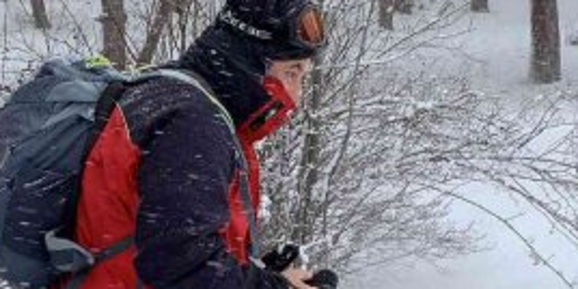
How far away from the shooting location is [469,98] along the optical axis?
5659 mm

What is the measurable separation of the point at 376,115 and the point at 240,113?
3044 mm

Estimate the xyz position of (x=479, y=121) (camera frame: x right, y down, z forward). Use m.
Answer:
(0.93, -0.11, 5.59)

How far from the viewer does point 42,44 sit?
653 centimetres

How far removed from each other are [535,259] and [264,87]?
4131mm

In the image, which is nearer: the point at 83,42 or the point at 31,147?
the point at 31,147

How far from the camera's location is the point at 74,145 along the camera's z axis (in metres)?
2.16

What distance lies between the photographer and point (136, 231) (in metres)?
2.09

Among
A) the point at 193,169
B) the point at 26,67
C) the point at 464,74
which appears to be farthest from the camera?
the point at 464,74

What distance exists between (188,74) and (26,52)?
142 inches

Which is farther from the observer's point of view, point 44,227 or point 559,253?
point 559,253

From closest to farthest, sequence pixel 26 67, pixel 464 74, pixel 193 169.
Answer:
pixel 193 169 → pixel 26 67 → pixel 464 74

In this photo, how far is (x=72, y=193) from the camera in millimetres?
2170

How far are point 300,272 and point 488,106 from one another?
12.8 feet

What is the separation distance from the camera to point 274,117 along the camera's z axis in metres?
2.40

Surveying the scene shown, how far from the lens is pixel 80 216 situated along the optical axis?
219 cm

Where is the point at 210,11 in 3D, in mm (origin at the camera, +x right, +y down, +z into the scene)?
(-349, -583, 5030)

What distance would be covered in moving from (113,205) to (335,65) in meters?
2.94

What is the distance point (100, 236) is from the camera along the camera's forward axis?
7.10 ft

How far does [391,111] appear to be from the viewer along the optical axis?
536 centimetres

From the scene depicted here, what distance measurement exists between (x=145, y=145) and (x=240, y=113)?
0.99 feet

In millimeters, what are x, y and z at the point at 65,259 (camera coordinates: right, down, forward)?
(-429, 221, 2147)

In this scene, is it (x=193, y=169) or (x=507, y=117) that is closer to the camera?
(x=193, y=169)
